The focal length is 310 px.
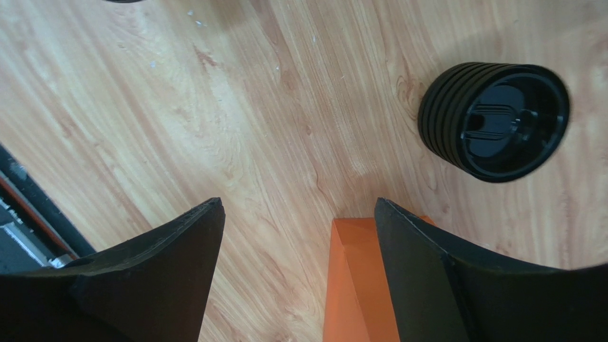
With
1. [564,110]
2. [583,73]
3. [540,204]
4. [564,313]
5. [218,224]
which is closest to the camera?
[564,313]

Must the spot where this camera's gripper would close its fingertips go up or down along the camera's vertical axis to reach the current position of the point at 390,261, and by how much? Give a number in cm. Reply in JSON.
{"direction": "down", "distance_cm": 2.0}

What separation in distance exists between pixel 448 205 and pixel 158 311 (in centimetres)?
33.1

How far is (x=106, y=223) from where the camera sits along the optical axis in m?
0.317

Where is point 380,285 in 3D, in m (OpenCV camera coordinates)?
(0.063, 0.091, 0.240)

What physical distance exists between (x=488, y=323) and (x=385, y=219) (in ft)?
0.229

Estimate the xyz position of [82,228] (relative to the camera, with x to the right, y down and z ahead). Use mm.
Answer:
(-228, 61, 317)

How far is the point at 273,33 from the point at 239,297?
0.972 feet

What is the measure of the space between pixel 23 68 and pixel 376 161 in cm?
32.6

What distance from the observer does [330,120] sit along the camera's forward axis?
0.294 m

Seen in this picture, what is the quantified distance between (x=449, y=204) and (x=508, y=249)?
0.366 ft

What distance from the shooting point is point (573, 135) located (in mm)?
320

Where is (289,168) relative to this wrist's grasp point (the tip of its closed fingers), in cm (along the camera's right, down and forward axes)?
(-1.0, -1.8, 16.1)

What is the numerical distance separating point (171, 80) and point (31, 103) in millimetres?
125

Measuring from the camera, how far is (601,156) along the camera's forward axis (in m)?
0.333

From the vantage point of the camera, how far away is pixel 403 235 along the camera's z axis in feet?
0.355

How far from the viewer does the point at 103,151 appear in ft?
0.946

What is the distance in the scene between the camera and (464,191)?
337mm

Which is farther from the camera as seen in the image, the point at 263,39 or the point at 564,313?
the point at 263,39

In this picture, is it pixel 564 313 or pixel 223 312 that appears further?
pixel 223 312

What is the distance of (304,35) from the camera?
0.263m

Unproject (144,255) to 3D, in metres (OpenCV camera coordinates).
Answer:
(-0.041, 0.023, 0.081)

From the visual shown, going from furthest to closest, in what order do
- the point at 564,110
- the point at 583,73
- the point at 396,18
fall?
the point at 583,73
the point at 396,18
the point at 564,110

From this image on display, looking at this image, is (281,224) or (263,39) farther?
(281,224)

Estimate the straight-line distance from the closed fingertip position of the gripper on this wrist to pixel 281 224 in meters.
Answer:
0.191

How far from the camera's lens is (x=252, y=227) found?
13.13 inches

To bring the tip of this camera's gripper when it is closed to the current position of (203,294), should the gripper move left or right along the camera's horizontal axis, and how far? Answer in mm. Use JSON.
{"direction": "left", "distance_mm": 37}
